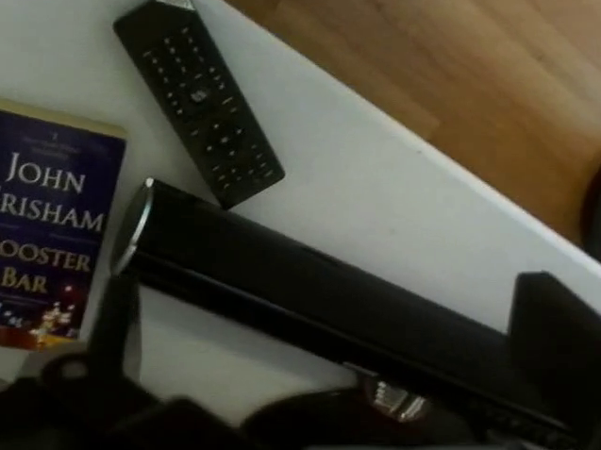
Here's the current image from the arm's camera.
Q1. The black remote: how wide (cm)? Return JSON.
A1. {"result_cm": 5}

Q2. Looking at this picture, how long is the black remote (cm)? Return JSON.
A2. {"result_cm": 16}

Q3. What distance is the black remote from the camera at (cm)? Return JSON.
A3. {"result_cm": 47}

